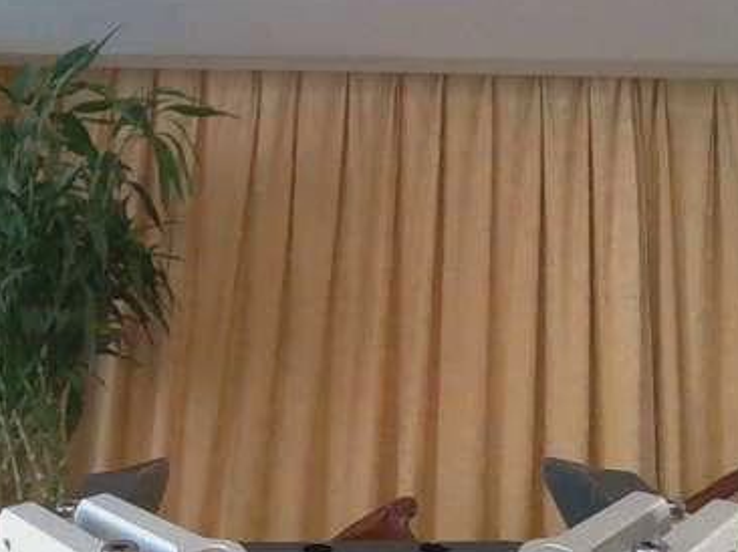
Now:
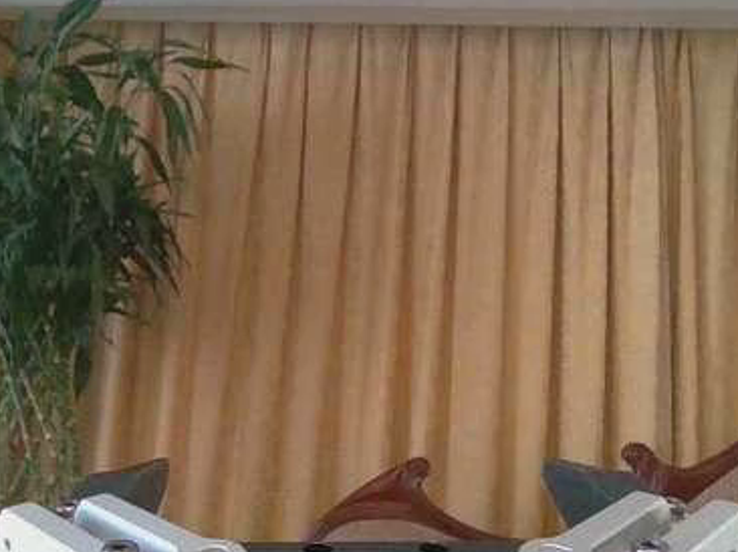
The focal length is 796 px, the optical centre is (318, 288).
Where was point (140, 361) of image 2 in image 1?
[131, 401]
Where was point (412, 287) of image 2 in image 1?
[399, 328]
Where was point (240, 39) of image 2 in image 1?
[231, 87]
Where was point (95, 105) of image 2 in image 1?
[90, 151]
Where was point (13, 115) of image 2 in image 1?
[9, 161]
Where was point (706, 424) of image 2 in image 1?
[689, 462]
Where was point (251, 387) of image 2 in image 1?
[240, 427]
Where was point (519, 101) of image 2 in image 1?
[502, 147]
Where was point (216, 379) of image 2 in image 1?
[207, 419]
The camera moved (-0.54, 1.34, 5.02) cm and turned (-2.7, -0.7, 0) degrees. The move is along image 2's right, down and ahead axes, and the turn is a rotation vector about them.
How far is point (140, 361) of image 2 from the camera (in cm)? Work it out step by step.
In image 1: (131, 401)
Lens distortion: small
With the camera's turn undone = (131, 401) rotated by (2.7, 0.7, 0) degrees = (142, 363)
Disparity in x = 142 − 140 = 2 px, too small to triangulate
Depth by eye ≈ 278.7 cm
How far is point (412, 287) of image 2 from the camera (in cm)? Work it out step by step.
In image 1: (399, 328)
Lens distortion: small
With the camera's turn undone = (399, 328) rotated by (2.7, 0.7, 0) degrees = (409, 290)
Disparity in x = 409 − 412 = -3 px, too small to triangulate
Depth by eye ≈ 270.4 cm
